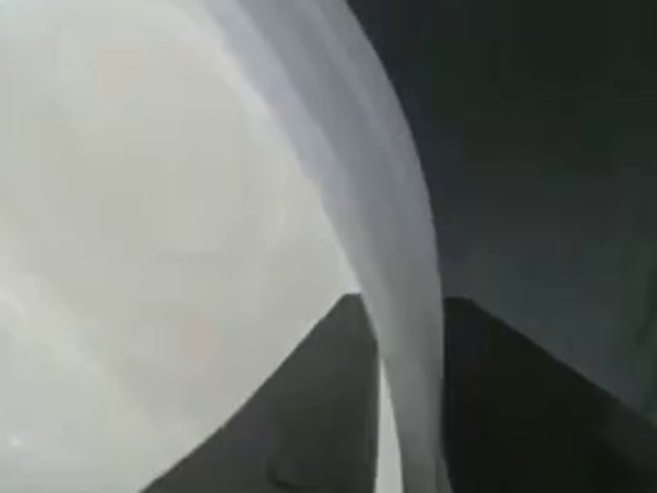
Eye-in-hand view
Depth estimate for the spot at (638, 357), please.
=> 142 mm.
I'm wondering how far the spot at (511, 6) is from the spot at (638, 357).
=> 65 mm.
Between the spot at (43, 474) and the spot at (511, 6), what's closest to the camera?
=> The spot at (511, 6).
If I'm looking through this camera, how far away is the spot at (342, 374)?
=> 80 mm.
